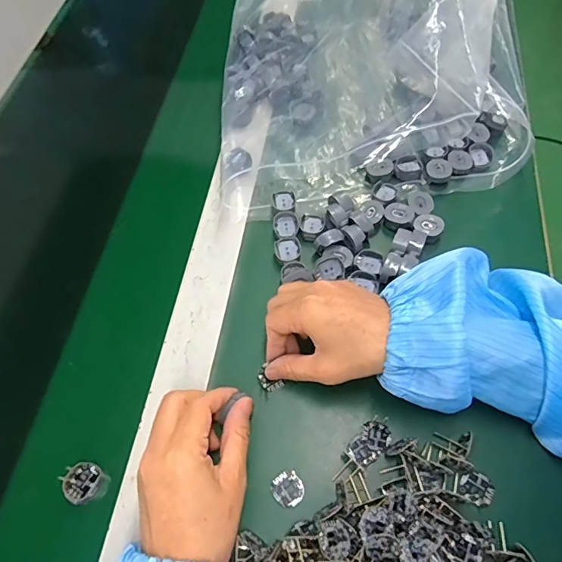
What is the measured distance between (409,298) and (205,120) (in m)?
0.356

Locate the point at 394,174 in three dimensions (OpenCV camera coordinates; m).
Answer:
(0.120, -0.112, 0.477)

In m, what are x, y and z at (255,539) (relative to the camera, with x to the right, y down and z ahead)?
(-0.018, 0.186, 0.326)

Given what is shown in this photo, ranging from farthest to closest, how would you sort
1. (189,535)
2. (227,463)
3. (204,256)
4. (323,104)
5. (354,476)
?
(323,104)
(204,256)
(354,476)
(227,463)
(189,535)

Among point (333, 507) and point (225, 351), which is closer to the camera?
point (333, 507)

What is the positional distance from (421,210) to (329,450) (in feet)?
0.795

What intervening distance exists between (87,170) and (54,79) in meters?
0.159

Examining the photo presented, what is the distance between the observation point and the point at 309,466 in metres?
0.358

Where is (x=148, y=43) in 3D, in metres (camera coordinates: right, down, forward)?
(-0.363, -0.651, 1.239)

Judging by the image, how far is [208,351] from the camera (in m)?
0.402

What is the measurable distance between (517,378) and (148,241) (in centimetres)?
36.0

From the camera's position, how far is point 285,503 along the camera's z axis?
33.8 centimetres

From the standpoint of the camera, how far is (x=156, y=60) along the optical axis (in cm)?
126.1

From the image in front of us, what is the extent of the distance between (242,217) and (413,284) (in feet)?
0.659

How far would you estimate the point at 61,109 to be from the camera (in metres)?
0.792

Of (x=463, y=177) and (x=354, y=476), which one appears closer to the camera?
(x=354, y=476)

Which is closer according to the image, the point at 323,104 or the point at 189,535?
the point at 189,535

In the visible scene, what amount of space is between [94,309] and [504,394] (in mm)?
363

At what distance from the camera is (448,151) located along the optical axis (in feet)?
1.581

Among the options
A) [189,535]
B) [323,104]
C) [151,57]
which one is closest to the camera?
[189,535]

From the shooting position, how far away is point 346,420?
1.207ft

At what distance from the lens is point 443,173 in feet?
1.532

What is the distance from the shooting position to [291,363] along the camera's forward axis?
0.358 m
